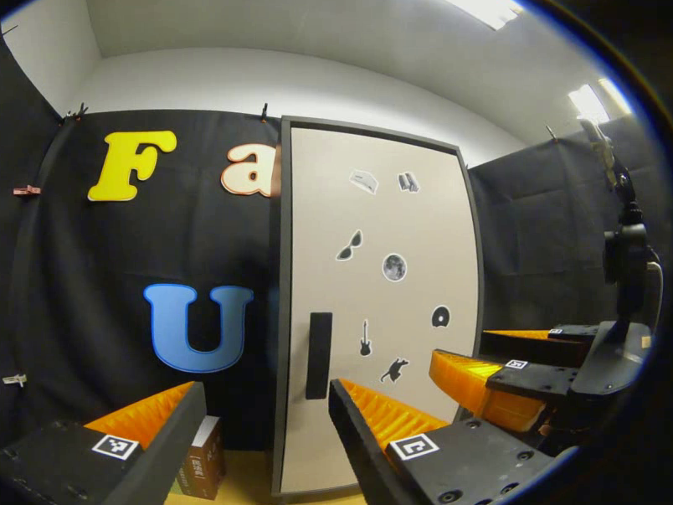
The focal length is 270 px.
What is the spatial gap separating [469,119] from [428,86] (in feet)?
1.463

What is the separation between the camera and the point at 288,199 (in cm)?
40.1

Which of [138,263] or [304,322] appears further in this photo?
[138,263]

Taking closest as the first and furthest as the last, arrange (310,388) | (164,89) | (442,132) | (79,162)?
(310,388)
(79,162)
(164,89)
(442,132)

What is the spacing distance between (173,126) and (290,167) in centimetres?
69.3

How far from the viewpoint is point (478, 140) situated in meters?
1.771

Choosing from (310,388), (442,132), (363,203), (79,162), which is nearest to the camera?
(310,388)

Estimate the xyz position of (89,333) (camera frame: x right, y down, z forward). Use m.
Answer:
(-0.694, 0.277, 0.496)

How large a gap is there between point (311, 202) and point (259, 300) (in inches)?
18.01

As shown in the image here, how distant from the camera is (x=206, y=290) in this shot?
27.06 inches

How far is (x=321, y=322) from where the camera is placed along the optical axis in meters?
0.357

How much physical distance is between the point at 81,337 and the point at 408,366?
86.2 cm

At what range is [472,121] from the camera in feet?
6.101

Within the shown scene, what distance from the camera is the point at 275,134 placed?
3.028ft

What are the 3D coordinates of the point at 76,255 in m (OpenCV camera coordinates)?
(-0.762, 0.004, 0.519)

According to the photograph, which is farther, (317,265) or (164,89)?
(164,89)

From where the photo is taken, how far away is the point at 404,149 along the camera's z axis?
49.0 centimetres

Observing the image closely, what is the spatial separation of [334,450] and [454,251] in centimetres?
45.4

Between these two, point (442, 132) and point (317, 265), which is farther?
point (442, 132)

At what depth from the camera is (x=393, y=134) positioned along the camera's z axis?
0.495 m

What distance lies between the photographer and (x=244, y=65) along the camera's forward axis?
1.048 m

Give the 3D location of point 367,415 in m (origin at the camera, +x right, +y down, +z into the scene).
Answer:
(0.020, 0.084, 0.103)

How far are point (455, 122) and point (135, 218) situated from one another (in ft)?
7.034
